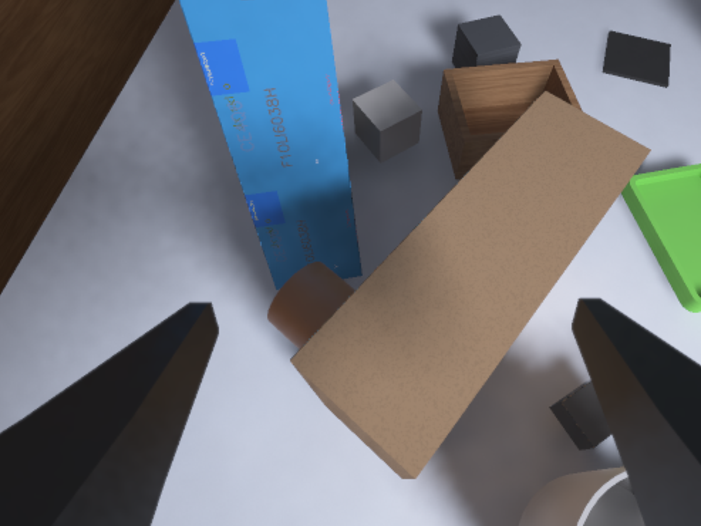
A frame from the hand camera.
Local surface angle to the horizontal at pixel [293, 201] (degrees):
71
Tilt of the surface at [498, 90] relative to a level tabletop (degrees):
90
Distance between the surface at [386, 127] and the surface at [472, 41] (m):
0.108
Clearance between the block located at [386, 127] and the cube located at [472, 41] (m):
0.067
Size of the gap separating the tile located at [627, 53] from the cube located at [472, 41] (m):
0.082
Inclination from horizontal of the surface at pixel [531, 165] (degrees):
0
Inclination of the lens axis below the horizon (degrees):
65
